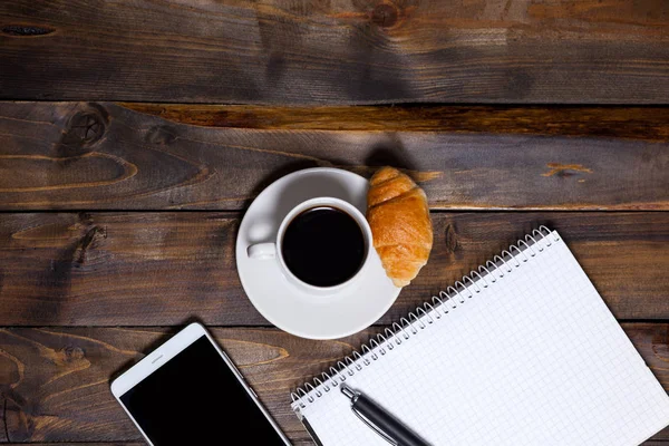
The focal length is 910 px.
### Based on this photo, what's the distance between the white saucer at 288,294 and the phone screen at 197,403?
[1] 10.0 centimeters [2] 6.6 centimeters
[1]

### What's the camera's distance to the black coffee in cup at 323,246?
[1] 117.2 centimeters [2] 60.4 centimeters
[2]

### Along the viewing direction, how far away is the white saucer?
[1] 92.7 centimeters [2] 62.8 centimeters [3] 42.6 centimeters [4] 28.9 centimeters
[2]

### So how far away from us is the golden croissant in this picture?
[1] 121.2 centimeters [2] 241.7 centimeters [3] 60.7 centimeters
[3]

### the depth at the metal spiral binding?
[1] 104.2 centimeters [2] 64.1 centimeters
[2]

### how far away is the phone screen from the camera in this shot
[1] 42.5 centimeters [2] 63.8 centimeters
[2]

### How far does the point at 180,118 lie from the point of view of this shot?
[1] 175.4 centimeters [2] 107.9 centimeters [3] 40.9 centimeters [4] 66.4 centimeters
[4]

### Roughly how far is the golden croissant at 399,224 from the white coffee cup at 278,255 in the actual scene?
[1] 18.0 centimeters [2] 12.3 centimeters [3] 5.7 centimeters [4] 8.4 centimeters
[4]

